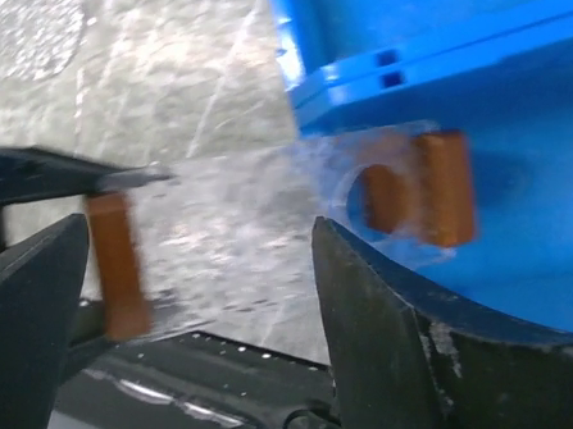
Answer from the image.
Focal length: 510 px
Width across the brown block at column 107, row 211, please.
1.6 cm
i need the depth for the brown block at column 107, row 211
20.4 cm
real length of the brown block at column 107, row 211?
6.0 cm
